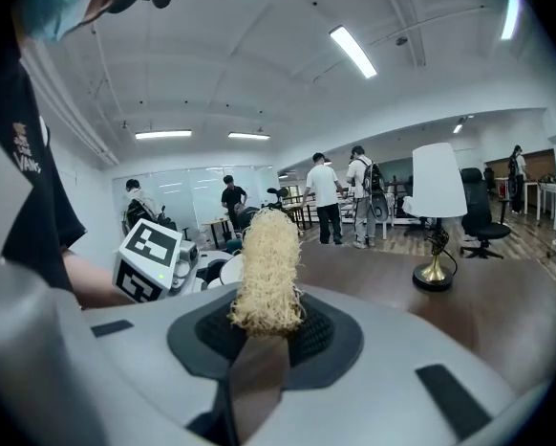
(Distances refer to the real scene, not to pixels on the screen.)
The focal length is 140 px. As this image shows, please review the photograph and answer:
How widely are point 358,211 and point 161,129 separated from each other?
5.18m

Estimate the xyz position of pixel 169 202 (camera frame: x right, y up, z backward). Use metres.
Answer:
(-2.984, 0.530, -3.344)

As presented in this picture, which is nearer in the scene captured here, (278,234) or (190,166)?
(278,234)

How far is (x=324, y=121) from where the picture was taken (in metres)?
3.42

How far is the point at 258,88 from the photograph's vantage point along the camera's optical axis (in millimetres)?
2648

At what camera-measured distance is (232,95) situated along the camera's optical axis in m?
2.69

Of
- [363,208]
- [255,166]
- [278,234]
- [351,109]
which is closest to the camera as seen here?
[278,234]

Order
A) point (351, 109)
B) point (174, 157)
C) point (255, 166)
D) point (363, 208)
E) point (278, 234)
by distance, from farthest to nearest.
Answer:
point (255, 166) > point (174, 157) > point (351, 109) > point (363, 208) > point (278, 234)

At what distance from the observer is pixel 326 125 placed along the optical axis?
343.5 cm

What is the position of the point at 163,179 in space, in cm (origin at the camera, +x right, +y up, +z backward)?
(-317.2, 117.0, -322.3)

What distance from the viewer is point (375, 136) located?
2.71 m

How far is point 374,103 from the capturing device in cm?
233.9

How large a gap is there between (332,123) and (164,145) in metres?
4.82

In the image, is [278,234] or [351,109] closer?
[278,234]

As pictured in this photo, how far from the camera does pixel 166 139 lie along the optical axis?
3.13 m

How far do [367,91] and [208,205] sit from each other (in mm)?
5229

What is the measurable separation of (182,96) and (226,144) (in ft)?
6.94

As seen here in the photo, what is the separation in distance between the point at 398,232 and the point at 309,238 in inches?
74.66

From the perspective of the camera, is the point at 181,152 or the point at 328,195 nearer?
the point at 328,195

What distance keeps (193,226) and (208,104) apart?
10.939ft

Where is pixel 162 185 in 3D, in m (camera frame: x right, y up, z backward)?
(-3.174, 1.002, -3.215)

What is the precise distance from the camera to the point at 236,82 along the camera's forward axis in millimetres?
2319

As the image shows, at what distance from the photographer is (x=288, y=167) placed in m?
5.13
